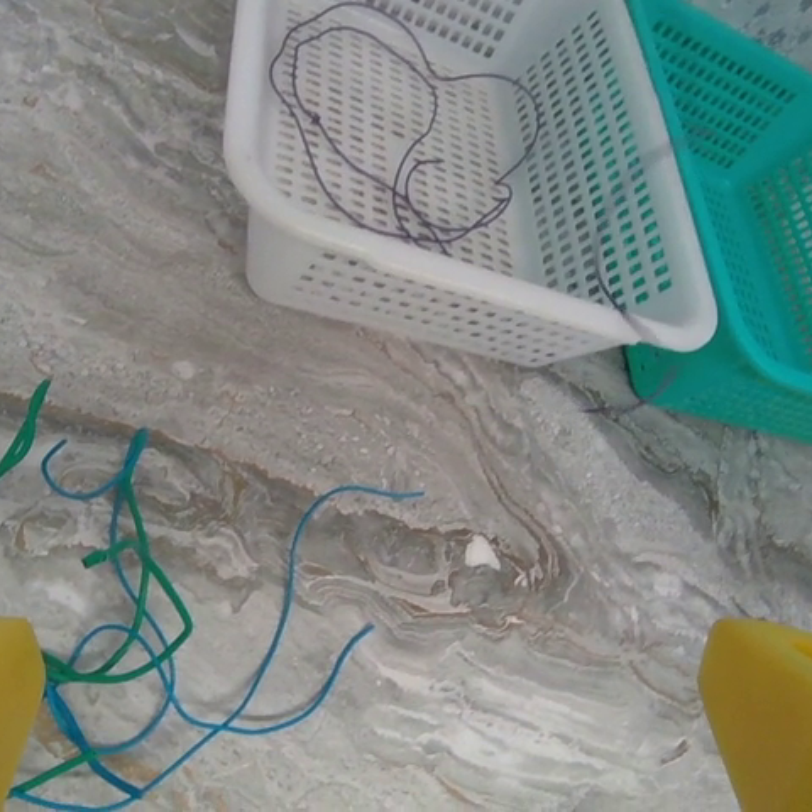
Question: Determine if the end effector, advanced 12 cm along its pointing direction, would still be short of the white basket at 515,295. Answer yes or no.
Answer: Yes.

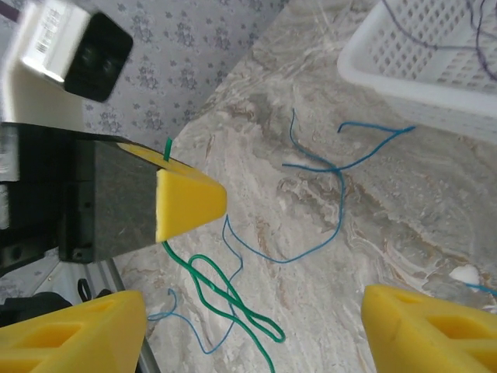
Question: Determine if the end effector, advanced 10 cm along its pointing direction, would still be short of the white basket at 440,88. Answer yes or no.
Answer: Yes.

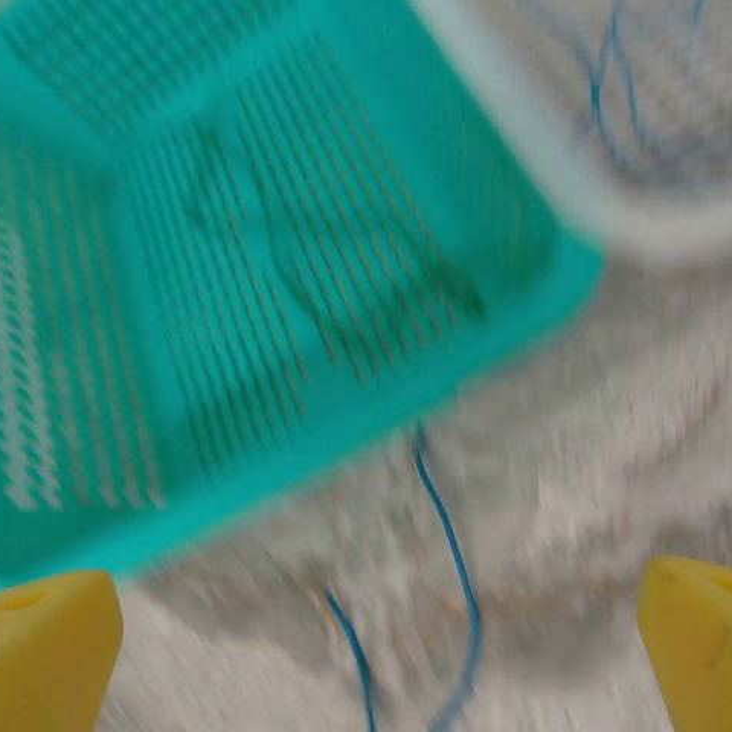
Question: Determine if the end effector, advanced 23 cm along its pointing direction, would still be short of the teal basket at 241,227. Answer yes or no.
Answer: Yes.

